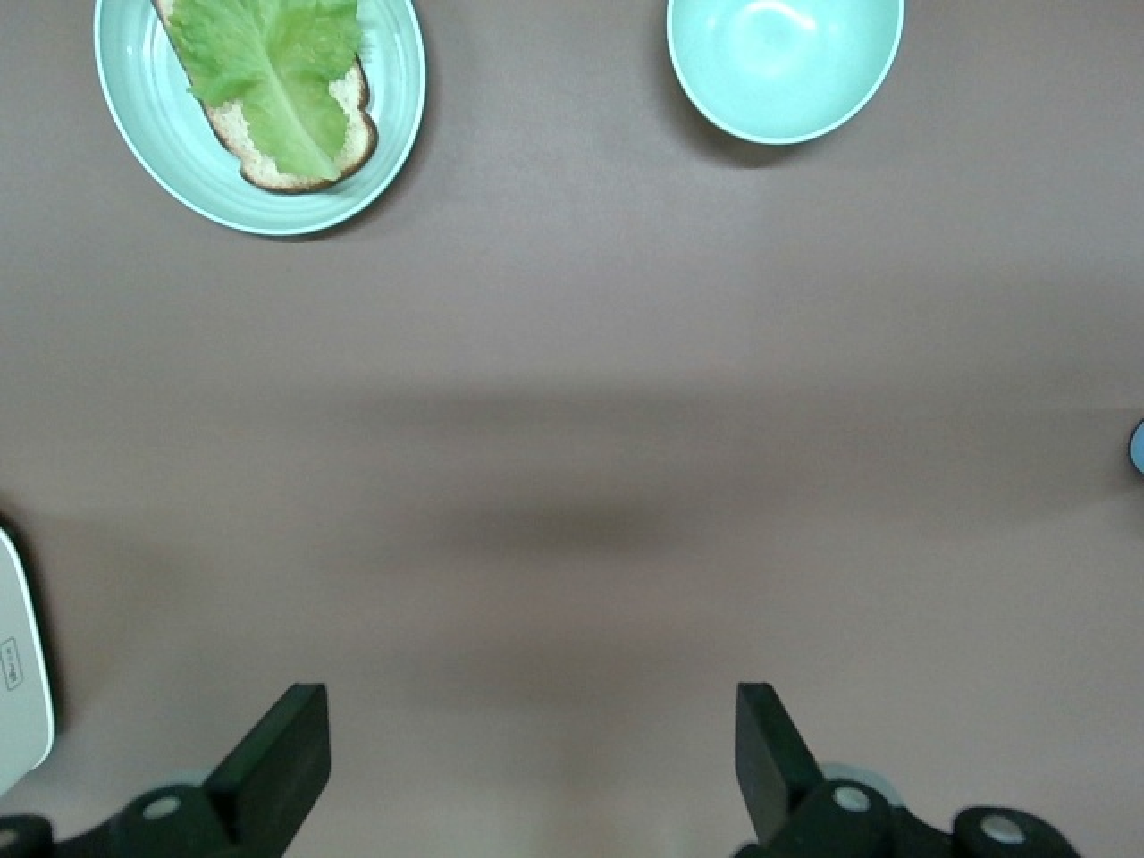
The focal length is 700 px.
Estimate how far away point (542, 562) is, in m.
0.528
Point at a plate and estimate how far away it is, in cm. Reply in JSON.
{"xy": [161, 120], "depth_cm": 43.7}
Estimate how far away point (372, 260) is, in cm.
47.0
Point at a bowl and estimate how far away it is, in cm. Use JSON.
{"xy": [776, 70], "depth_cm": 42.9}
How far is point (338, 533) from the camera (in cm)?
52.0
